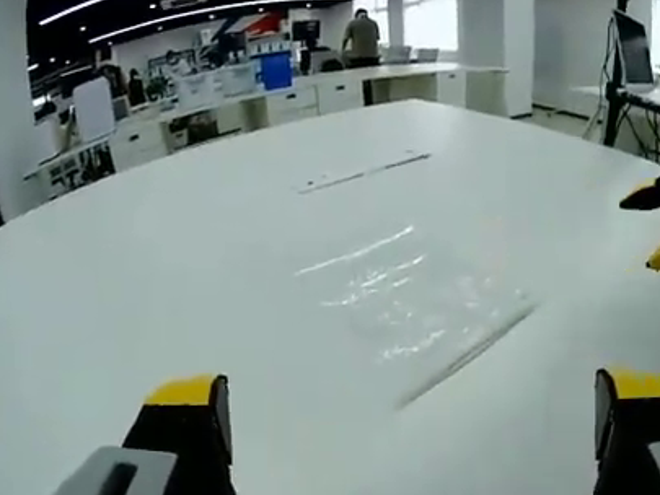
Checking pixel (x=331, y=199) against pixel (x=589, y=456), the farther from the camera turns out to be pixel (x=331, y=199).
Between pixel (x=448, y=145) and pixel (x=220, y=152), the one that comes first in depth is pixel (x=448, y=145).
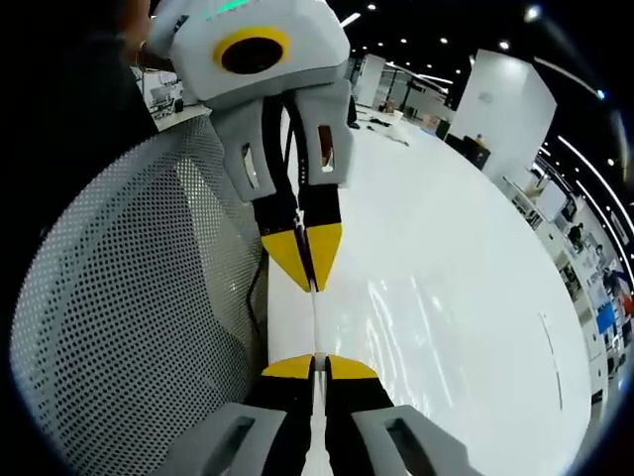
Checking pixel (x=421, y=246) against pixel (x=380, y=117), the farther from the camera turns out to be pixel (x=380, y=117).
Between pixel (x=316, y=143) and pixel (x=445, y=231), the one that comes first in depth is pixel (x=316, y=143).
